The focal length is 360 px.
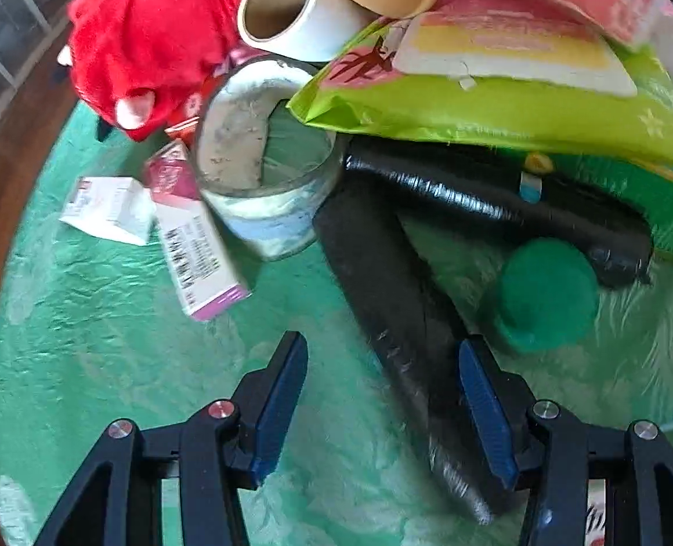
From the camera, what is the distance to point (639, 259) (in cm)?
11.6

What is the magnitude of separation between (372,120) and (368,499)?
6.15 inches

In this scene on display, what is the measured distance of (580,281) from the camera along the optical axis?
109 millimetres

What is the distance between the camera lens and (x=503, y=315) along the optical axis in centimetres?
11.8

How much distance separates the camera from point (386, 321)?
129 mm

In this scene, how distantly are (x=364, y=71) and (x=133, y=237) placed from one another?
6.26 inches

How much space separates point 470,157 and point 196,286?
13.6 cm

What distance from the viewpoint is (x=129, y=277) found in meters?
0.19

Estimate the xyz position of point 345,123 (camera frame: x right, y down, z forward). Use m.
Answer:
(0.003, -0.057, 0.128)

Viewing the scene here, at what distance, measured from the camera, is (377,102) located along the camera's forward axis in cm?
11.7

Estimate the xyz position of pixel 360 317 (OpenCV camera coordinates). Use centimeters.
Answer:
(0.9, 1.7, 13.8)

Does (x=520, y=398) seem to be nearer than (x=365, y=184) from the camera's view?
Yes

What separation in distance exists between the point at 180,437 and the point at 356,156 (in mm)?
127

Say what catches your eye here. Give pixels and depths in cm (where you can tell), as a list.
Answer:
- black roll [410,321]: 12.5 cm
- green-clothed counter [109,338]: 18.3 cm
- green cap [546,301]: 11.0 cm
- glass jar [264,159]

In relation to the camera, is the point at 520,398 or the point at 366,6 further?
the point at 366,6

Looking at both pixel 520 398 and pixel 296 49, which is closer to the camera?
pixel 520 398

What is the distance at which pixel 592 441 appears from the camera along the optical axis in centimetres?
6.2

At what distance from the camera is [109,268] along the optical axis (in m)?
0.20
